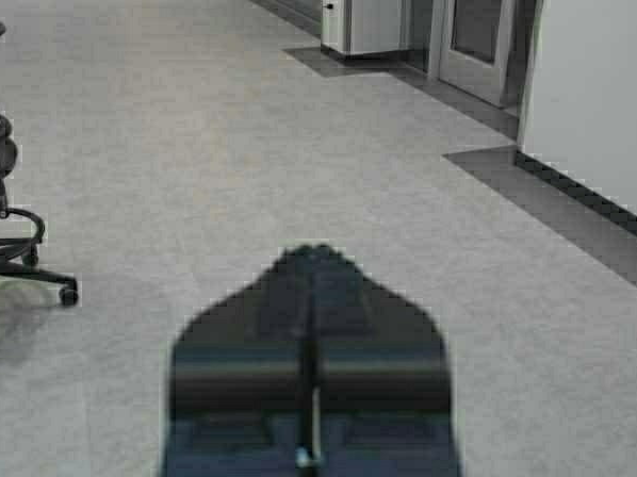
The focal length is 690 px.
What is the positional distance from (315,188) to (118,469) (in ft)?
5.755

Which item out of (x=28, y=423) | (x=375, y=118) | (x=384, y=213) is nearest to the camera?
(x=28, y=423)

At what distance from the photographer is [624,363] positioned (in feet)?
6.723

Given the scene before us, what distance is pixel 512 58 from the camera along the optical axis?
425.0cm

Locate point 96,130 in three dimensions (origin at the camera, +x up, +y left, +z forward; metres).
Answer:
(0.613, 1.256, 3.916)

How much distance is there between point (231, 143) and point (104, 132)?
2.443 ft

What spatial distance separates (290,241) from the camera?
2.692m

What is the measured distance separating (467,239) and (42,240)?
61.92 inches

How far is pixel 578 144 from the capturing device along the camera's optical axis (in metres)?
3.096

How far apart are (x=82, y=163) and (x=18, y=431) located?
1.907 m

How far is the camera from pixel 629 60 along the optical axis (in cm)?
275.8

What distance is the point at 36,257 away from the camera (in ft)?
8.400

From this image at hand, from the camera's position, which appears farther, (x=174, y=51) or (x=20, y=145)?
(x=174, y=51)

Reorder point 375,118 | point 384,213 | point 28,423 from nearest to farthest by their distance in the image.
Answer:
point 28,423 < point 384,213 < point 375,118

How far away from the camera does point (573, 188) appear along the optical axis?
3.158 metres

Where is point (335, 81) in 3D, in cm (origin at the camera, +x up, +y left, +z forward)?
(112.7, -11.6, 491.1)

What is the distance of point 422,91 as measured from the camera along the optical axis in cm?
470.2

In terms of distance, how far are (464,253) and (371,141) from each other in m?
1.316

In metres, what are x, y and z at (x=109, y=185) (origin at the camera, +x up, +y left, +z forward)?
(0.245, 0.970, 3.214)

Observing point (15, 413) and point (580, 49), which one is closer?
point (15, 413)

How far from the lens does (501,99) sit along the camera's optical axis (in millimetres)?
4363

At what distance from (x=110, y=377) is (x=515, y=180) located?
2136 mm

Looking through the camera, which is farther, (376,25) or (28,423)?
(376,25)
